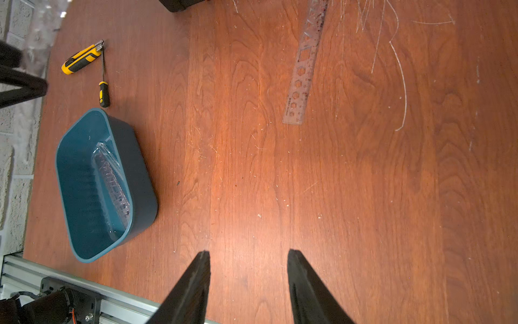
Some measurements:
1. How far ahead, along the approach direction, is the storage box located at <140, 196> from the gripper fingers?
18.5 centimeters.
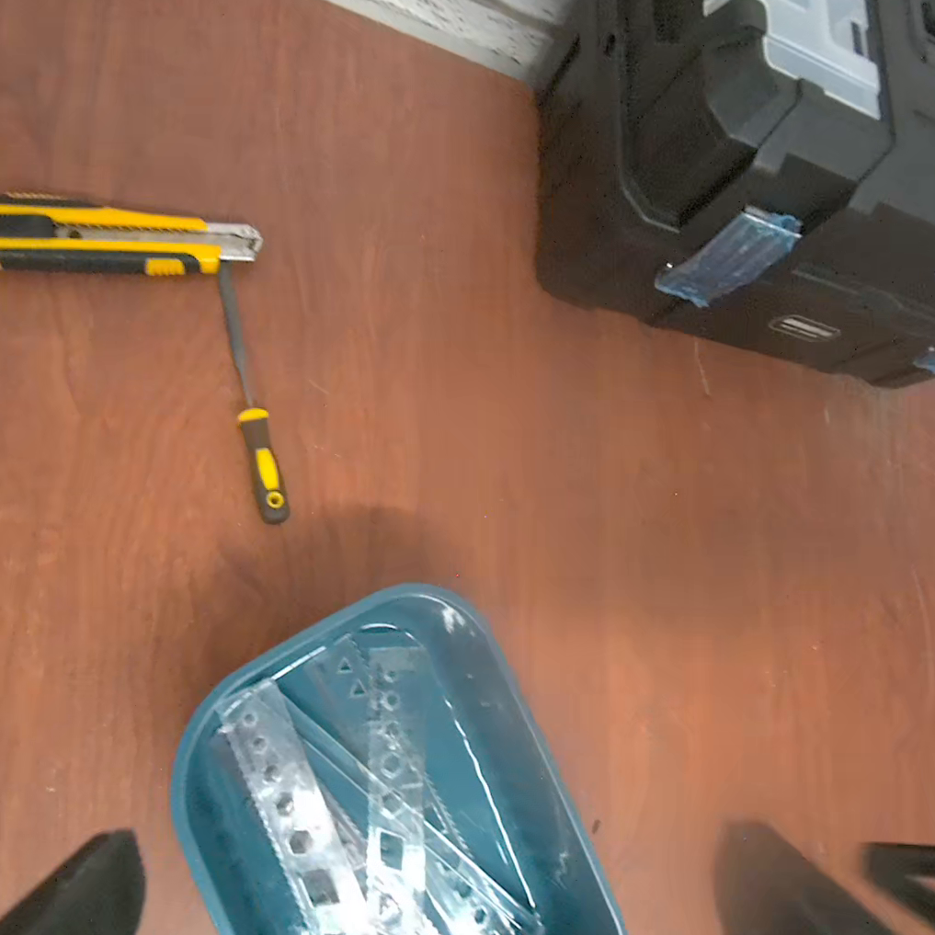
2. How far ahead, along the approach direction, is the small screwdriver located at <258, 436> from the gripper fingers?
26.2 centimeters.
